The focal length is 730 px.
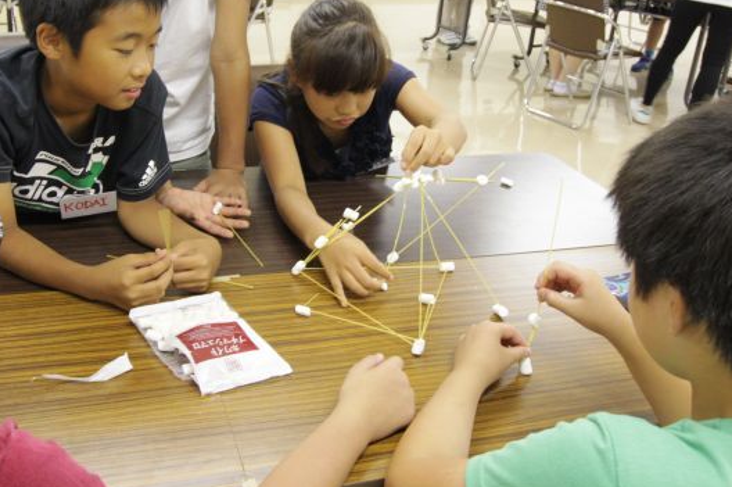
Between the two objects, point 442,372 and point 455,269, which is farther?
point 455,269

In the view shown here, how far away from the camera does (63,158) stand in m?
1.44

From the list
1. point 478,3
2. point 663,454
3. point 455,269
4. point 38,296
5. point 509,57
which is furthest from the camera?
point 478,3

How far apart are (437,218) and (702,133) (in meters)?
0.89

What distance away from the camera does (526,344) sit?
4.11ft

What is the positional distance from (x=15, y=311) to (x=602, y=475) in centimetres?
92

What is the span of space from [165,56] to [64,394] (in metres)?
1.06

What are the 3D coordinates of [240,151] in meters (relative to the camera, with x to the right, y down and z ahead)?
(-0.32, -0.23, 1.80)

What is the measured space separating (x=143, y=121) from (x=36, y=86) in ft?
0.75

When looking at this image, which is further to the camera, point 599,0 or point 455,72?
point 455,72

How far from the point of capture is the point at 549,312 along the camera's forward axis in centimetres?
141

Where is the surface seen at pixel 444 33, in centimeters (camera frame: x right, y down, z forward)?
(79, -213, 738)

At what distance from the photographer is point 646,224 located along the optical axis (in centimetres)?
89

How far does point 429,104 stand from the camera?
198cm

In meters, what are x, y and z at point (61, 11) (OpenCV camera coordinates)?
(-0.58, -0.44, 1.30)

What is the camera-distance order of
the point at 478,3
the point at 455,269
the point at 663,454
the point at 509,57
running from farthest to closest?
the point at 478,3 > the point at 509,57 > the point at 455,269 > the point at 663,454

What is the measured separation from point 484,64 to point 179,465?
21.1 feet

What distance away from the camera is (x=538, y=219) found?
1.79 metres

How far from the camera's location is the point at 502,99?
5.79 meters

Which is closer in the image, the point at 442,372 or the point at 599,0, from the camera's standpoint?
the point at 442,372

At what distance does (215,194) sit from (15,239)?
19.7 inches

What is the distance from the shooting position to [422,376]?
46.1 inches

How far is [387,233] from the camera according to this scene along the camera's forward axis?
1.64 meters
